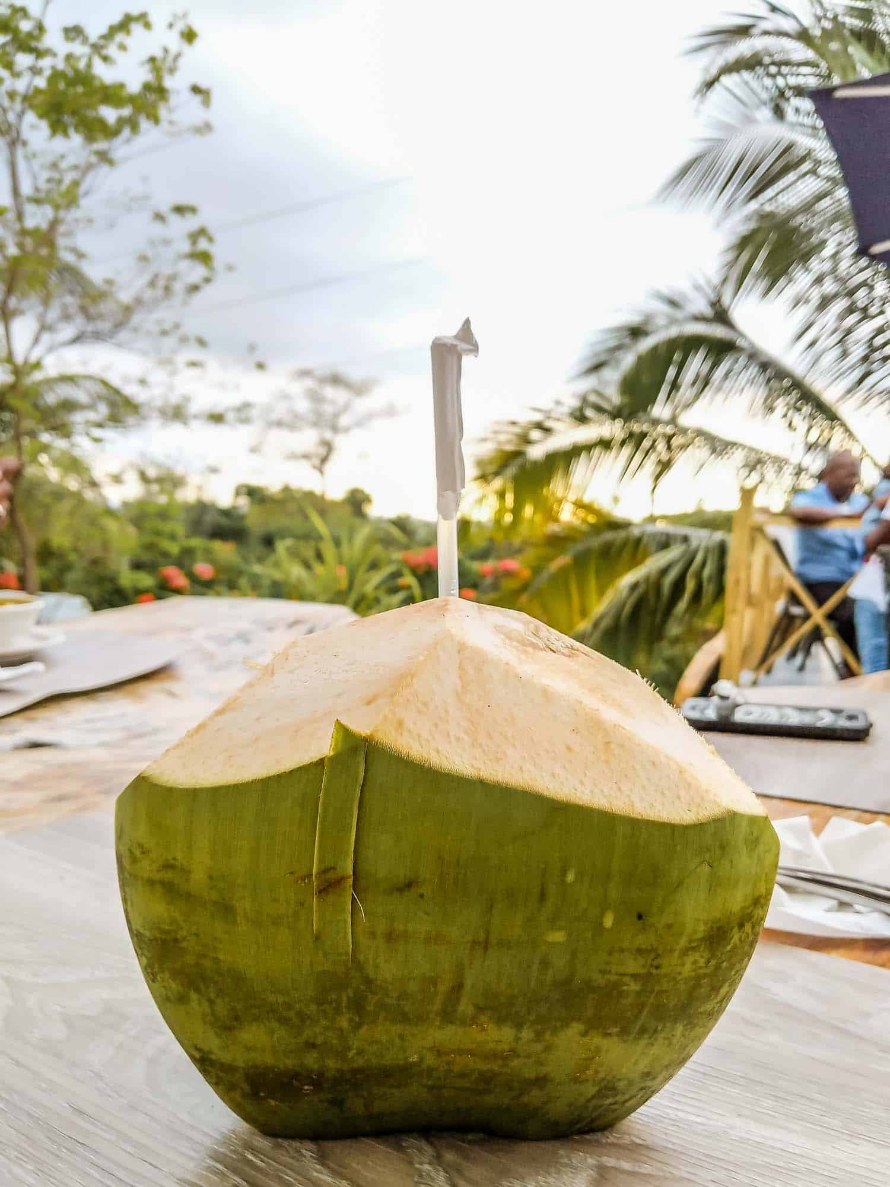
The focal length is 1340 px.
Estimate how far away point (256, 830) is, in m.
0.344
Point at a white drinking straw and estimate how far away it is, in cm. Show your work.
Position in the image: (448, 447)
Edges: (446, 594), (467, 317)
Size in pixels = √((467 - 446)² + (594 - 317)²) = 278 px
Actual size ≈ 8.1 cm
Distance from the camera = focal length · actual size / size in pixels = 1340 · 8.1 / 278 = 39.0 cm
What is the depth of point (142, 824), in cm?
35.6
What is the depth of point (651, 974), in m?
0.352
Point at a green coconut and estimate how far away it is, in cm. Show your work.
Position in the image: (444, 884)
Edges: (121, 889), (771, 875)
Size in pixels = √((771 - 121)² + (889 - 875)²) = 650 px
Actual size ≈ 17.1 cm
Distance from the camera = focal length · actual size / size in pixels = 1340 · 17.1 / 650 = 35.3 cm
